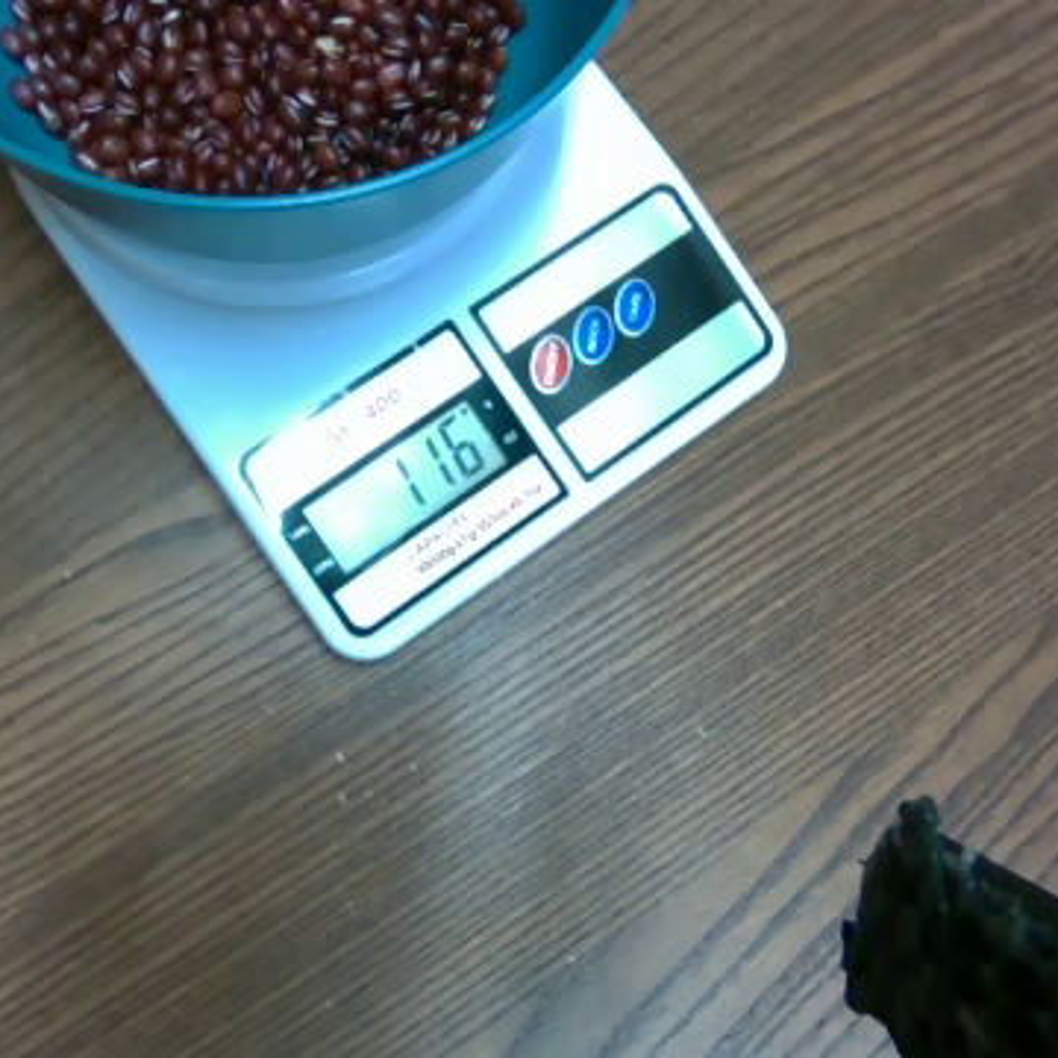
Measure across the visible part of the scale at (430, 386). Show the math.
Physical size: about 15.1 cm
Opposite edges: (183, 429), (640, 118)
Size in pixels = sqrt((640 - 183)^2 + (429 - 118)^2) = 553 px
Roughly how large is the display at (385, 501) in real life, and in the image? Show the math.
Physical size: about 5.1 cm
Opposite edges: (326, 543), (487, 429)
Size in pixels = sqrt((487 - 326)^2 + (543 - 429)^2) = 197 px
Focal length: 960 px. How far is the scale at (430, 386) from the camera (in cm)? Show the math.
Distance = focal length * physical size / size in pixels = 960 * 15.1 / 553 = 26.2 cm
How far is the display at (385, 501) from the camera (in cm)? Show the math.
Distance = focal length * physical size / size in pixels = 960 * 5.1 / 197 = 24.9 cm
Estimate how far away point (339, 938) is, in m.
0.245
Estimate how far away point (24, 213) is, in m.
0.270
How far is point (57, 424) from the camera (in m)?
0.261
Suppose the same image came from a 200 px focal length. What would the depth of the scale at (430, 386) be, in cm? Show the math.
Distance = focal length * physical size / size in pixels = 200 * 15.1 / 553 = 5.5 cm
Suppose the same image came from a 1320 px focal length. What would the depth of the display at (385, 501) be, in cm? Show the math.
Distance = focal length * physical size / size in pixels = 1320 * 5.1 / 197 = 34.2 cm
